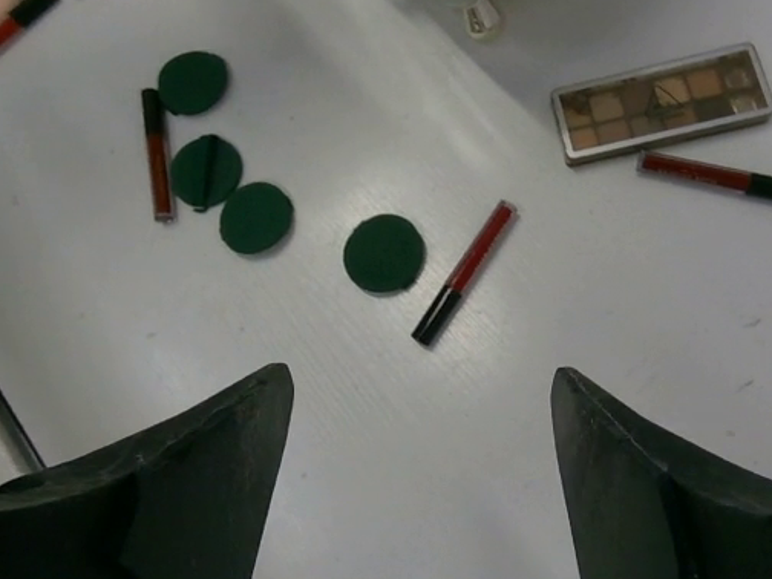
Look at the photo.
[request] Tell me the distance from the viewpoint to the brown rectangular palette.
a: 14.9 inches
b: 9.1 inches
[reply] a: 14.9 inches
[request] I'd like the real length of the brown rectangular palette, please.
a: 3.1 inches
b: 5.2 inches
c: 8.7 inches
[reply] b: 5.2 inches
